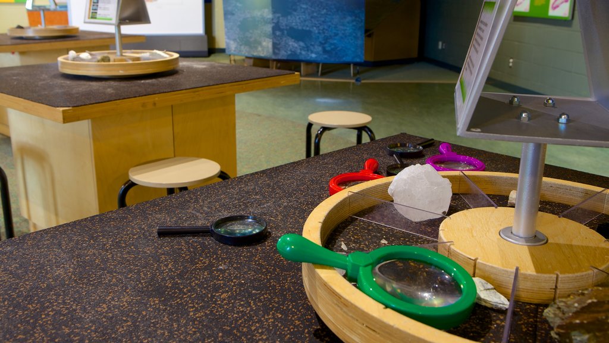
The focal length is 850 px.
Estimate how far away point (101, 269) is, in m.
1.150
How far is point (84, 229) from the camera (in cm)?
127.2
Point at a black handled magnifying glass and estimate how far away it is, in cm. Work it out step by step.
Position in the image: (225, 230)
Edge pixels: (156, 231), (266, 228)
Apparent size = sqrt((266 - 156)^2 + (231 - 228)^2) = 110 px
Physical size ≈ 15.9 cm
Distance from the camera = focal length * physical size / apparent size = 850 * 15.9 / 110 = 122.9 cm
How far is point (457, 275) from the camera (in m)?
1.025
